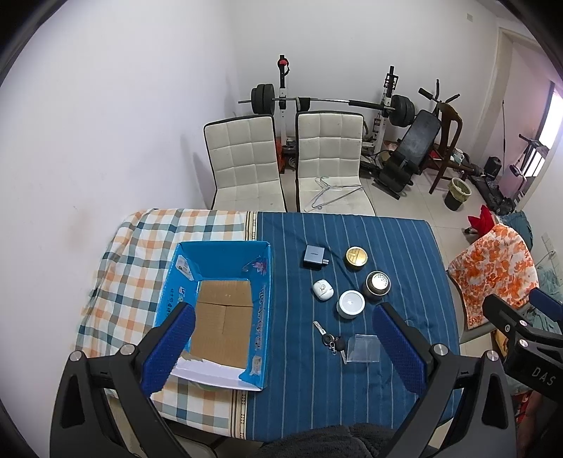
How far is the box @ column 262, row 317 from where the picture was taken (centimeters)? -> around 45.4 cm
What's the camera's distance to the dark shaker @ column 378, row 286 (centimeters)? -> around 52.1 cm
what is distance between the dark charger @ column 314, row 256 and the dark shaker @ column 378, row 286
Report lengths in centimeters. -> around 20.1 cm
